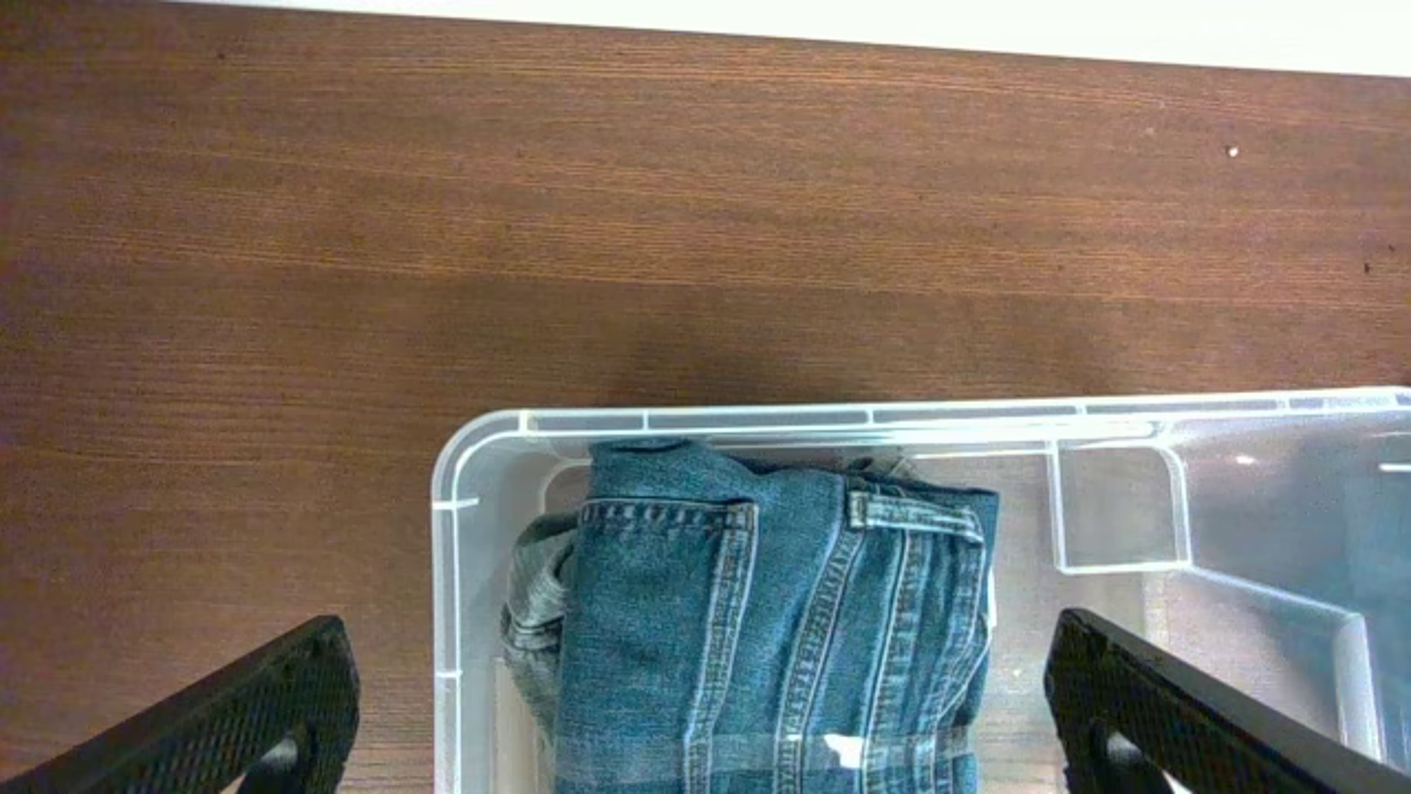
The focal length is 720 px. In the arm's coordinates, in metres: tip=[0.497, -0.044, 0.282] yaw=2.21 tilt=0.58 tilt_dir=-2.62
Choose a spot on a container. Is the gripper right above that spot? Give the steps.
Container: pixel (1207, 510)
Where the gripper would land: (669, 547)
Offset right in the picture ≈ 0.311 m
Offset up in the picture ≈ 0.012 m
Picture right, in the arm's axes = (cos(yaw), sin(yaw)) = (cos(2.21), sin(2.21)) = (-0.597, 0.803)
Picture up, in the arm's axes = (-sin(yaw), cos(yaw)) = (-0.803, -0.597)
Move = offset right · picture right + offset up · picture up = 0.311 · (-0.597, 0.803) + 0.012 · (-0.803, -0.597) = (-0.195, 0.243) m
New position = tip + move = (0.497, -0.044) + (-0.195, 0.243) = (0.302, 0.199) m
Distance to move = √((-0.195)² + 0.243²) = 0.312 m
Lined up (within 0.02 m)? 0.312 ≥ 0.02, so no
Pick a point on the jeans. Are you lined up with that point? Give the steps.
Jeans: pixel (766, 647)
Where the gripper would land: (669, 547)
Offset right in the picture ≈ 0.038 m
Offset up in the picture ≈ -0.039 m
Picture right, in the arm's axes = (cos(yaw), sin(yaw)) = (cos(2.21), sin(2.21)) = (-0.597, 0.803)
Picture up, in the arm's axes = (-sin(yaw), cos(yaw)) = (-0.803, -0.597)
Move = offset right · picture right + offset up · picture up = 0.038 · (-0.597, 0.803) + (-0.039) · (-0.803, -0.597) = (0.009, 0.054) m
New position = tip + move = (0.497, -0.044) + (0.009, 0.054) = (0.506, 0.010) m
Distance to move = √(0.009² + 0.054²) = 0.055 m
Lined up (within 0.02 m)? 0.055 ≥ 0.02, so no
